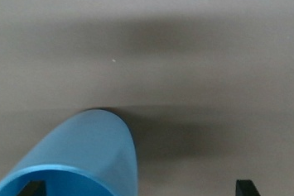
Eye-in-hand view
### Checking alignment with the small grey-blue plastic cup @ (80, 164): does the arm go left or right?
left

